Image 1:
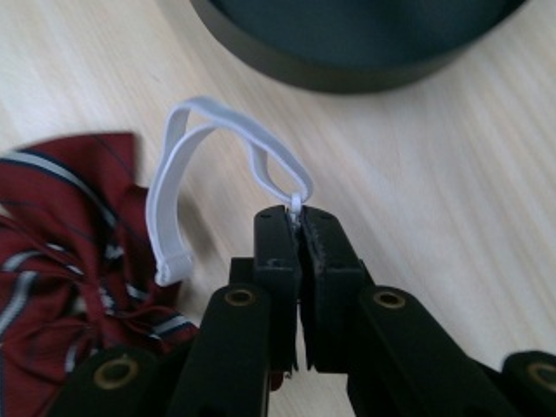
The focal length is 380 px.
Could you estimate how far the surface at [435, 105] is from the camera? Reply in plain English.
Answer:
Approximately 16.6 cm.
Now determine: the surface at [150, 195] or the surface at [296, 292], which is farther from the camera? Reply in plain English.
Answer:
The surface at [150, 195] is further.
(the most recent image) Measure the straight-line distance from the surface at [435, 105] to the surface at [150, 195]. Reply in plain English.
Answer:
Close to 12.4 cm.
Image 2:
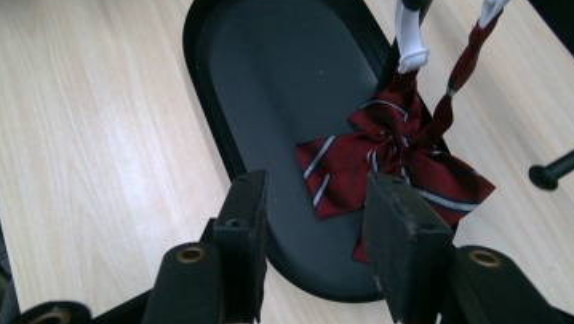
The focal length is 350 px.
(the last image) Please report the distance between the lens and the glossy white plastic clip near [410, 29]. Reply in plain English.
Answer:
Estimated at 16.7 cm.
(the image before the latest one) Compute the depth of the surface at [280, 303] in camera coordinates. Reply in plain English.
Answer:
The depth is 7.8 cm.
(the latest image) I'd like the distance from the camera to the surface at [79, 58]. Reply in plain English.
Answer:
Approximately 32.7 cm.
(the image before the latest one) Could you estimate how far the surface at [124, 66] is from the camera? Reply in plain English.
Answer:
Somewhere near 16.0 cm.
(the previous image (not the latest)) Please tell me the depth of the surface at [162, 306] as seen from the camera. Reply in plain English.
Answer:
It's roughly 14.9 cm from the lens.
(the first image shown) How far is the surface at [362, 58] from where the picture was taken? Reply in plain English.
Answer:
Around 16.3 cm.
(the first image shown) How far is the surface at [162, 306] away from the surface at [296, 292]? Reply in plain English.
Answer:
~9.0 cm
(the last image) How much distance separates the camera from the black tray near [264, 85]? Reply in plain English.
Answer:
About 30.6 cm from the camera.
